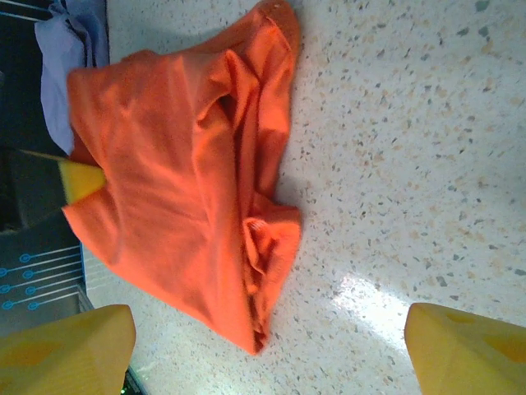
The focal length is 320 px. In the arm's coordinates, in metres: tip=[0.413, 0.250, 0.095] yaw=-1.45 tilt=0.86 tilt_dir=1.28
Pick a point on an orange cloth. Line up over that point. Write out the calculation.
Orange cloth: pixel (185, 129)
Spot straight below the gripper: (397, 256)
Offset right in the image ≈ -0.142 m
Offset up in the image ≈ 0.066 m
Image right, in the arm's axes = (cos(yaw), sin(yaw)) = (cos(-1.45), sin(-1.45)) = (0.121, -0.993)
Image up, in the arm's axes = (-sin(yaw), cos(yaw)) = (0.993, 0.121)
Move = offset right * image right + offset up * image up = -0.142 * (0.121, -0.993) + 0.066 * (0.993, 0.121) = (0.048, 0.149) m
Target = tip + move = (0.413, 0.250) + (0.048, 0.149) = (0.461, 0.399) m
Length of the move = sqrt(0.048^2 + 0.149^2) = 0.157 m
Lined up already (within 0.02 m)? 0.157 >= 0.02, so no
